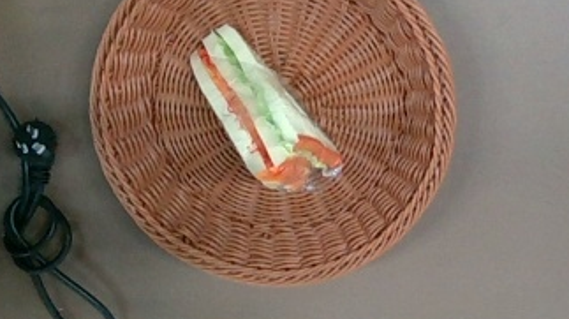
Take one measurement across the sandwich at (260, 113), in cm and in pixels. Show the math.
Actual size ≈ 5.9 cm
Edge pixels: (230, 139), (288, 91)
Size in the image = √((288 − 230)² + (139 − 91)²) = 75 px
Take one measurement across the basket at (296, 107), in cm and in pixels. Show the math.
Actual size ≈ 29.8 cm
Edge pixels: (90, 107), (455, 107)
Size in the image = 455 − 90 = 365 px
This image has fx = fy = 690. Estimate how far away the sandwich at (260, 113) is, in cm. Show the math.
Distance = focal length × actual size / size in the image = 690 × 5.9 / 75 = 54.3 cm
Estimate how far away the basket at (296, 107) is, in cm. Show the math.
Distance = focal length × actual size / size in the image = 690 × 29.8 / 365 = 56.3 cm
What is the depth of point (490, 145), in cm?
61.0
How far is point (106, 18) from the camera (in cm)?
58.5
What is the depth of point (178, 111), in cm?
59.8
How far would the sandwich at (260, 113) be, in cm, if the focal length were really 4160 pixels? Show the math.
Distance = focal length × actual size / size in the image = 4160 × 5.9 / 75 = 327.3 cm
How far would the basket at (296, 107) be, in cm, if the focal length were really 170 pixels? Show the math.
Distance = focal length × actual size / size in the image = 170 × 29.8 / 365 = 13.9 cm
